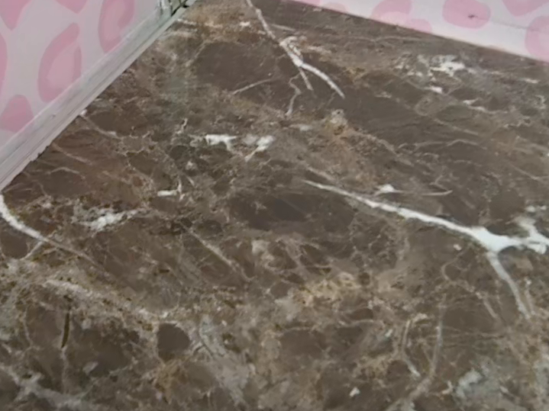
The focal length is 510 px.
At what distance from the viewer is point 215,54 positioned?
0.39 metres

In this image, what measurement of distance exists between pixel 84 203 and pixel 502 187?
9.59 inches

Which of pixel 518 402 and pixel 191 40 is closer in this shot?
pixel 518 402

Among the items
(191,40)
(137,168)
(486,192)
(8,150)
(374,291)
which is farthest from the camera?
(191,40)

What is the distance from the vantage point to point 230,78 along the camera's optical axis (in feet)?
1.22

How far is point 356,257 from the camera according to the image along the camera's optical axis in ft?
0.91

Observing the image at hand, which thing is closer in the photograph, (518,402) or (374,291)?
(518,402)

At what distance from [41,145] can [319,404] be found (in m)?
0.21

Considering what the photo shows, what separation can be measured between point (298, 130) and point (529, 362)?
17.4 cm

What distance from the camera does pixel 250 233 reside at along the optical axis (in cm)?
27.8

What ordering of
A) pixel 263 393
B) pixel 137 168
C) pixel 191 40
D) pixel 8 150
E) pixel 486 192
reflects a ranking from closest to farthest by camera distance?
1. pixel 263 393
2. pixel 137 168
3. pixel 486 192
4. pixel 8 150
5. pixel 191 40

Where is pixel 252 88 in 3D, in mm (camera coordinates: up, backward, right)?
(79, -368, -19)

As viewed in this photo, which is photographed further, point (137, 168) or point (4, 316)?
point (137, 168)

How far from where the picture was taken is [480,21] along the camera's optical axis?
462mm

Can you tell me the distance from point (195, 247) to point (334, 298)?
0.07 m

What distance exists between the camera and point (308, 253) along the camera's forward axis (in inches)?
10.84

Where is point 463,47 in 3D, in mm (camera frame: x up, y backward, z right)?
(117, -432, 143)

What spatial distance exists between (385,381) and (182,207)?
132 millimetres

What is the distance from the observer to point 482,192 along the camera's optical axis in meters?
0.32

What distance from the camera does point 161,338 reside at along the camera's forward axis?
0.23 m

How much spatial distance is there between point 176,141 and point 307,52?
0.470 feet

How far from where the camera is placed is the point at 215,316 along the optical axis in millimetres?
243

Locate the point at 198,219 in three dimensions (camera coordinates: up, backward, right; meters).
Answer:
(-0.007, -0.280, -0.044)
